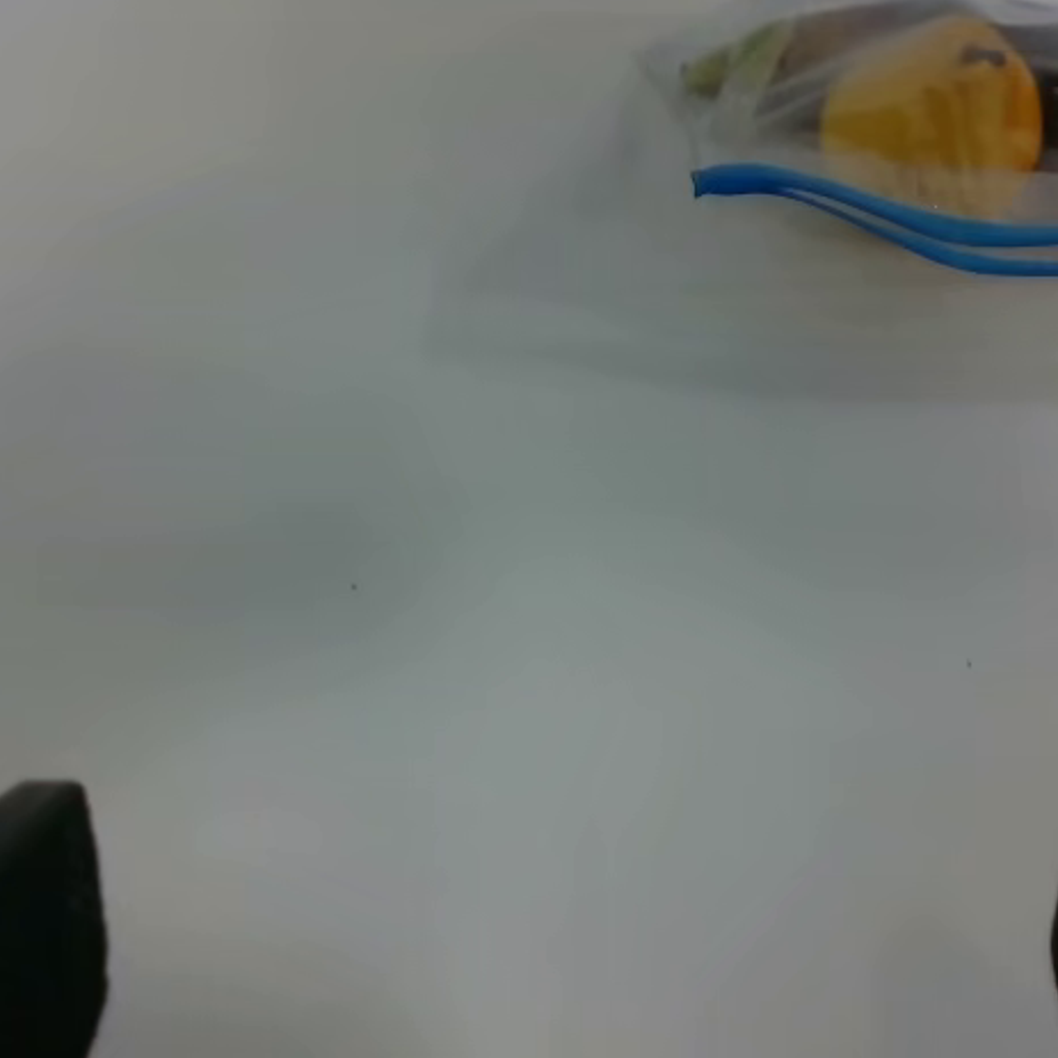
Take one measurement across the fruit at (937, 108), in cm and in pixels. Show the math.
Real span ≈ 7.4 cm
Opposite edges: (837, 82), (1040, 135)
Apparent span = √((1040 - 837)² + (135 - 82)²) = 210 px
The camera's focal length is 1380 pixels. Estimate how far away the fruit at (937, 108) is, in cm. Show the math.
Distance = focal length · real span / apparent span = 1380 · 7.4 / 210 = 48.6 cm
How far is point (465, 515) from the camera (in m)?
0.463
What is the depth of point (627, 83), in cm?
60.2
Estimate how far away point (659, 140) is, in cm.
58.1
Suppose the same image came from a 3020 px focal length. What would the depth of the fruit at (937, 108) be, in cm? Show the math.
Distance = focal length · real span / apparent span = 3020 · 7.4 / 210 = 106.4 cm
